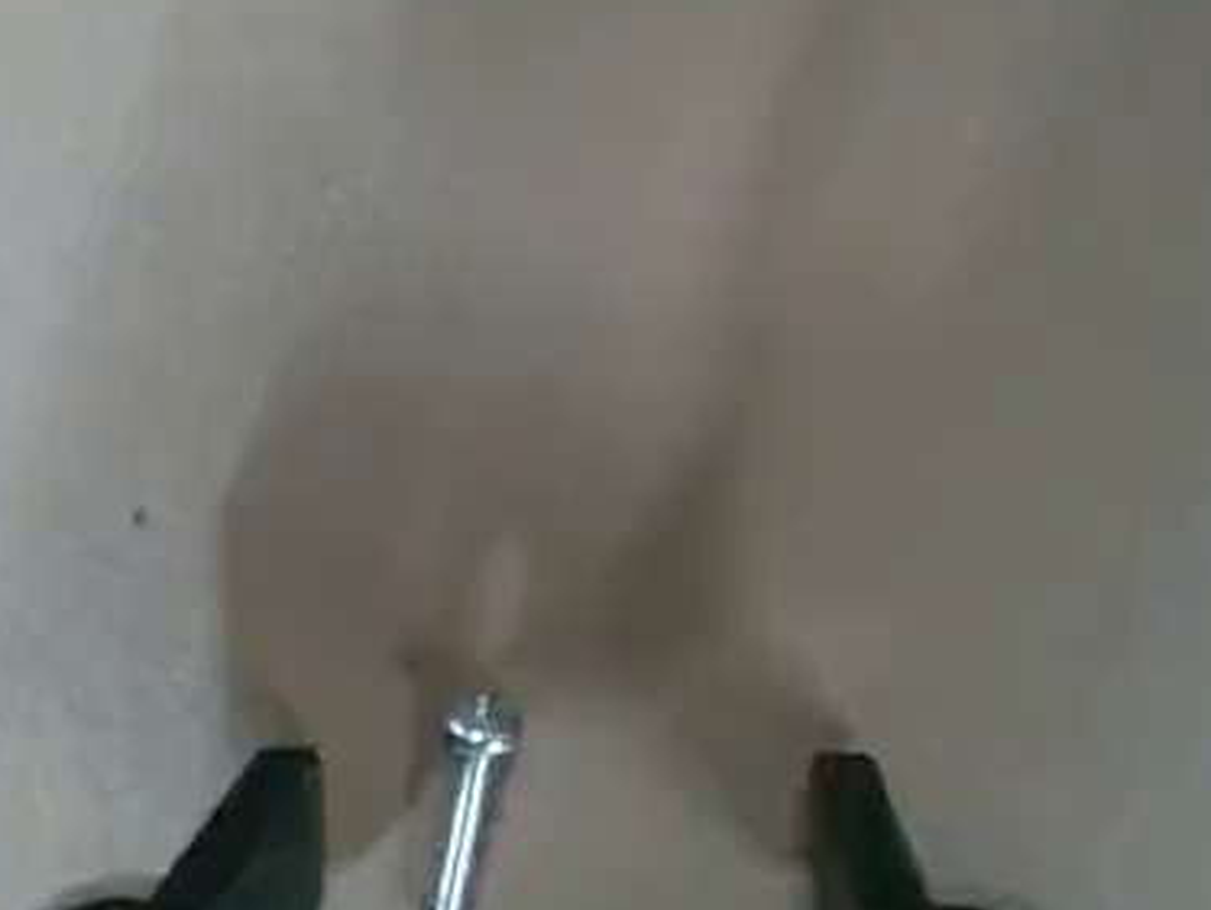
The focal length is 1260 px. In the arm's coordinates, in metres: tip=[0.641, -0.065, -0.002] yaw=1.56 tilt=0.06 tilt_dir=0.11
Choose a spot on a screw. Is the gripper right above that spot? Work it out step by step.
Screw: pixel (464, 814)
Spot straight below the gripper: (570, 801)
Offset right in the picture ≈ -0.013 m
Offset up in the picture ≈ 0.000 m
Picture right, in the arm's axes = (cos(yaw), sin(yaw)) = (cos(1.56), sin(1.56)) = (0.011, 1.000)
Picture up, in the arm's axes = (-sin(yaw), cos(yaw)) = (-1.000, 0.011)
Move = offset right · picture right + offset up · picture up = -0.013 · (0.011, 1.000) + 0.000 · (-1.000, 0.011) = (0.000, -0.013) m
New position = tip + move = (0.641, -0.065) + (0.000, -0.013) = (0.641, -0.078) m
Length of the move = √(0.000² + (-0.013)²) = 0.013 m
Lined up (within 0.02 m)? 0.013 < 0.02, so yes
